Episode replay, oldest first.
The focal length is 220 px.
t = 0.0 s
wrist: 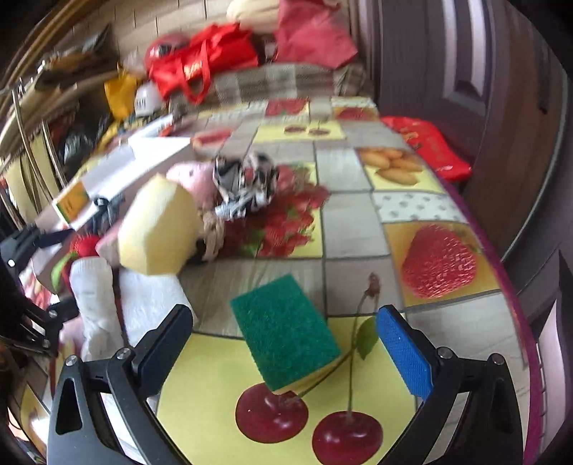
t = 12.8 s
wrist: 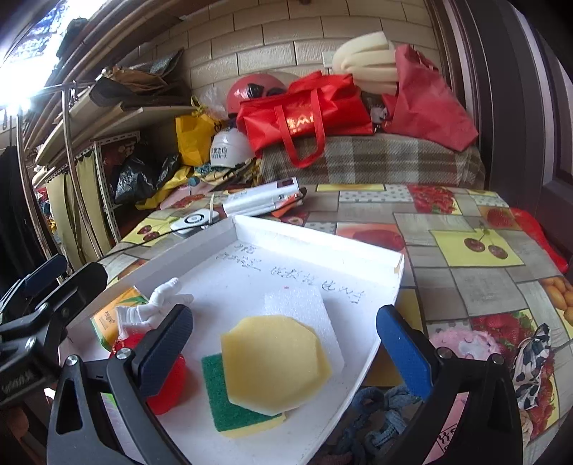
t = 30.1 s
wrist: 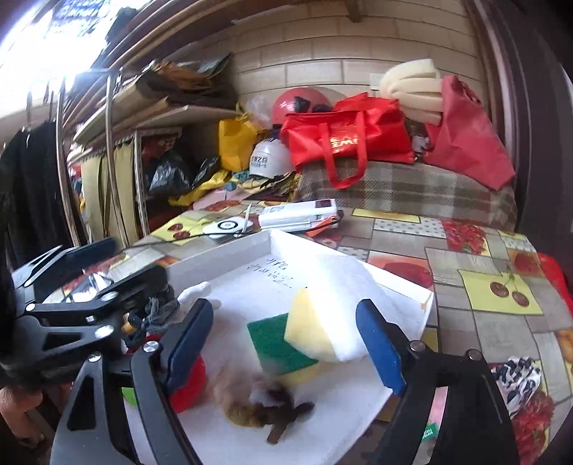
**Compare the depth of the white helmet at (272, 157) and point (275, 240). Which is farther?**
the white helmet at (272, 157)

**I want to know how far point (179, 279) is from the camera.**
25.3 cm

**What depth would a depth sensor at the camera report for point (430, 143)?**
56.8 cm

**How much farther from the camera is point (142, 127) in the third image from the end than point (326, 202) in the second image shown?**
26.3 cm

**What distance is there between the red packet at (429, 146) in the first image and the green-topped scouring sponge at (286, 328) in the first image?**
66.3 cm

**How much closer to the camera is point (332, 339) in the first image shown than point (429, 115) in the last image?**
42.3 cm

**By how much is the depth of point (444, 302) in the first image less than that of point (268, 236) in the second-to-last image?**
17.5 cm

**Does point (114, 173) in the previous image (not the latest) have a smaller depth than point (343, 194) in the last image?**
no

